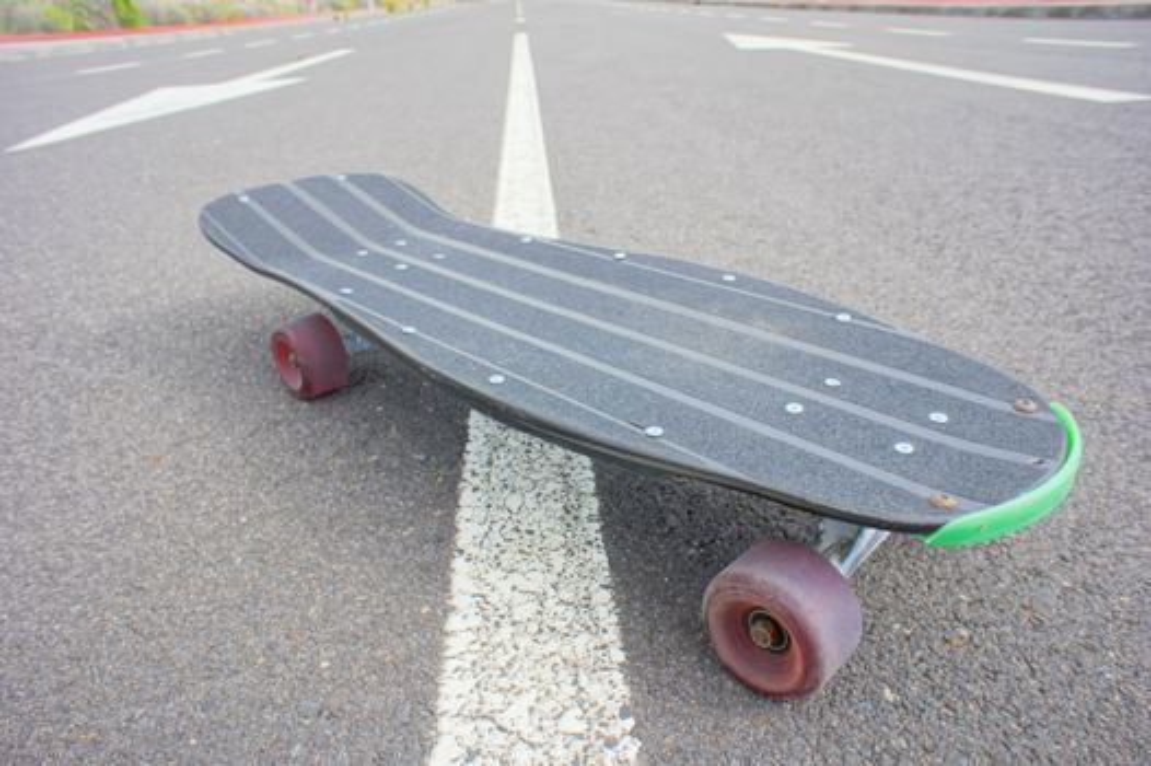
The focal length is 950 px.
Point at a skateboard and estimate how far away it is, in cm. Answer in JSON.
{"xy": [672, 392], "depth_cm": 56.2}
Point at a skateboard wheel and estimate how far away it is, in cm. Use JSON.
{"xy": [782, 618], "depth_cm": 46.6}
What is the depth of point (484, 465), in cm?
66.5
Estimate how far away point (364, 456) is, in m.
0.68
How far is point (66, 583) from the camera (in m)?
0.56
